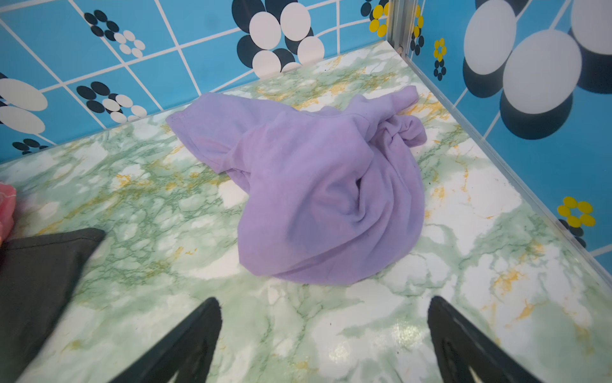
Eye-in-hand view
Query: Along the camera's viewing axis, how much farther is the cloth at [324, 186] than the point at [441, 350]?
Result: 0.097 metres
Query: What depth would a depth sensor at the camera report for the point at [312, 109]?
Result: 0.336 metres
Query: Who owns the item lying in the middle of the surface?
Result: The photo doesn't show who owns it, so I can't tell.
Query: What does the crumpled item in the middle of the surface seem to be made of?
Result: Soft fabric
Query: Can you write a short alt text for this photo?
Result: A crumpled purple cloth lies on a green and white marble-patterned surface beside blue patterned walls, with dark gripper fingers in the foreground.
